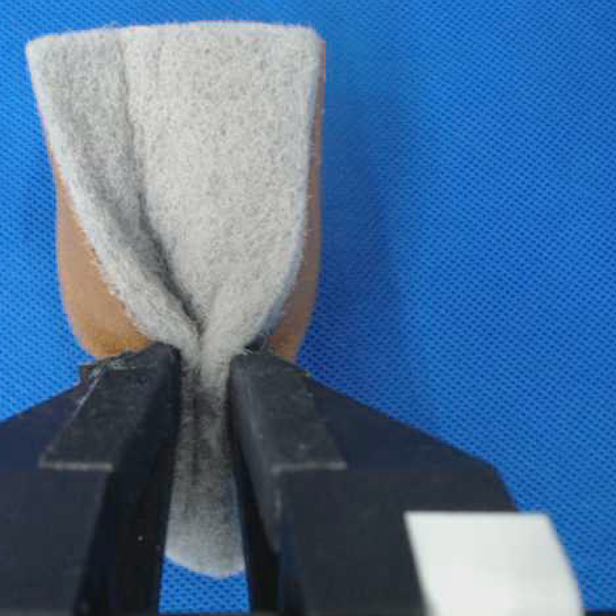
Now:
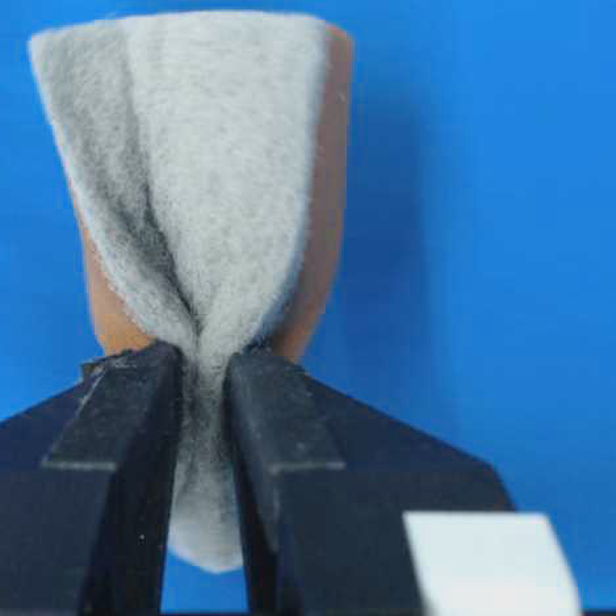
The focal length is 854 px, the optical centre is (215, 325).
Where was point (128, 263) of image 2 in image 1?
moved
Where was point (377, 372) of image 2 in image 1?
hidden
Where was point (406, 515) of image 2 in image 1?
on the gripper
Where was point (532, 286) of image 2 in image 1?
hidden
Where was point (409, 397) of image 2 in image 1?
hidden
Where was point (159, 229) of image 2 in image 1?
moved
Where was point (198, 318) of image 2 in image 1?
moved
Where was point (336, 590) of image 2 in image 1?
on the gripper
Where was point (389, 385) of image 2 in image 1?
hidden
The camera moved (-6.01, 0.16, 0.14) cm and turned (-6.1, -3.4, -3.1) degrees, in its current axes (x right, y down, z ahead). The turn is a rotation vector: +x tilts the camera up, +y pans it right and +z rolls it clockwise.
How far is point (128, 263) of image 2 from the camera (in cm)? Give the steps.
Match in image 1: it moved, so can't triangulate
Depth: about 15.6 cm
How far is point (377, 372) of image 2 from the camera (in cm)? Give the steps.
Match in image 1: hidden, so can't triangulate
Depth: about 17.9 cm
